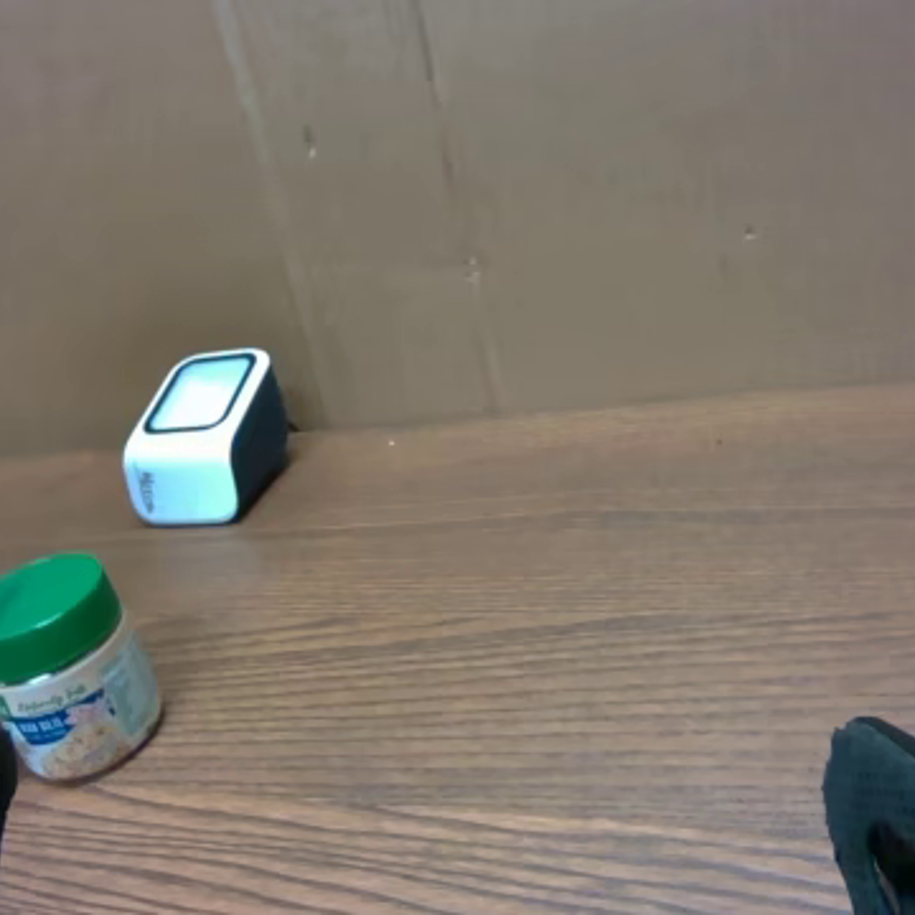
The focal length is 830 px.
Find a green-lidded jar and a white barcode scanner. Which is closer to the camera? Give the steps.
Green-lidded jar: at (62, 664), depth ≈ 34.9 cm
White barcode scanner: at (214, 430), depth ≈ 56.8 cm
Depths: 34.9 < 56.8
Closer to the camera: green-lidded jar
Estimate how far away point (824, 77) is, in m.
0.496
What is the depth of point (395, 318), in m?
0.644
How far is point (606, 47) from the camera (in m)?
0.520
